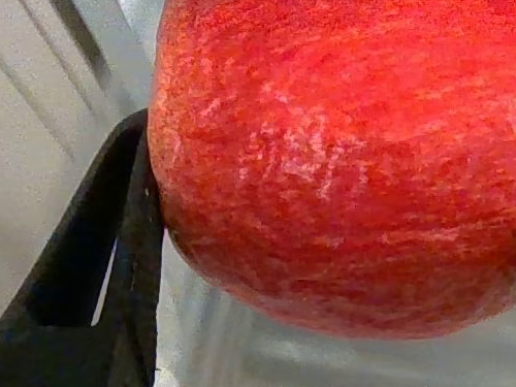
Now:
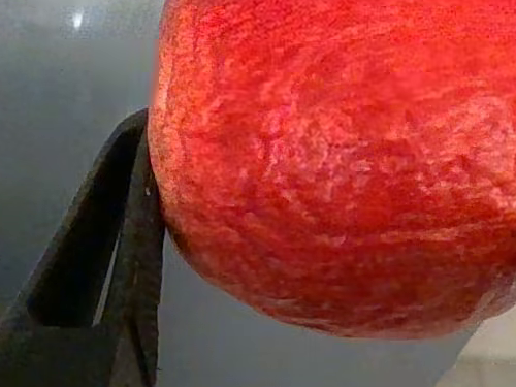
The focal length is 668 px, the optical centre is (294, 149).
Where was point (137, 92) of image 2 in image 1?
hidden
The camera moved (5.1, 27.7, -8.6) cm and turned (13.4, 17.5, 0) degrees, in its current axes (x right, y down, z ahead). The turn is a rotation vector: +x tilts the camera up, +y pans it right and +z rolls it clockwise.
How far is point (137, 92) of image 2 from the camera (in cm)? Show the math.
In image 1: hidden, so can't triangulate
Depth ≈ 57.8 cm
